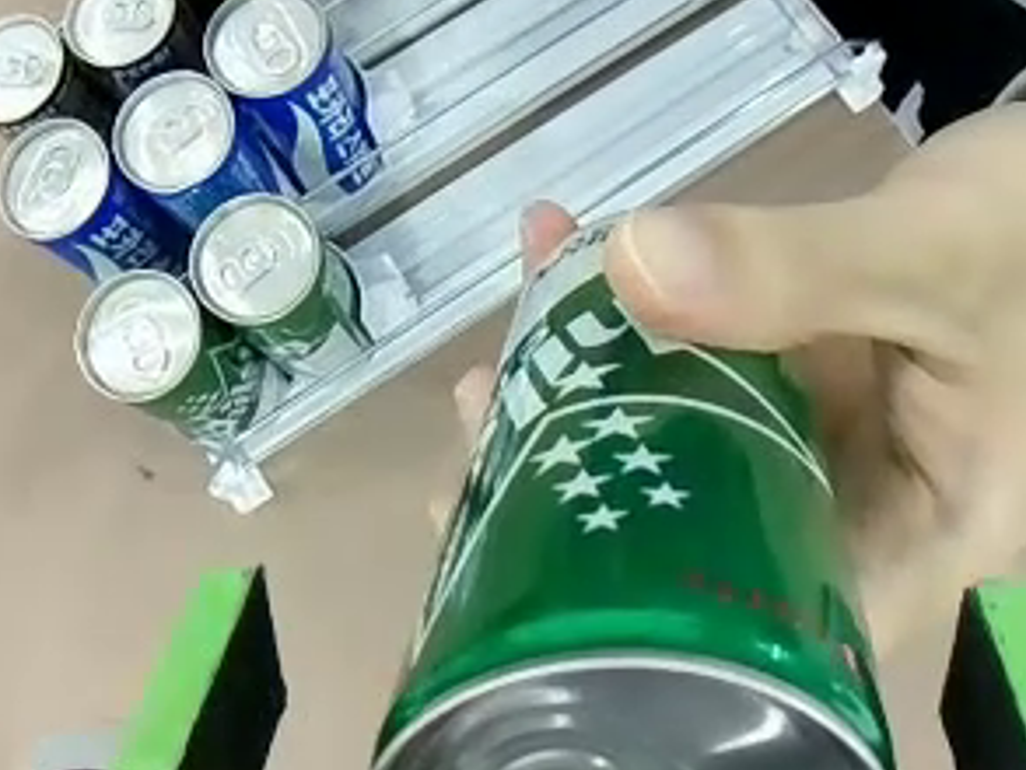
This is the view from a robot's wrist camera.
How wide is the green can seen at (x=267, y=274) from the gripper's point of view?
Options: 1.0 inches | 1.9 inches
1.9 inches

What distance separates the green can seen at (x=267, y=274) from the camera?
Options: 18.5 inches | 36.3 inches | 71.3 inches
18.5 inches

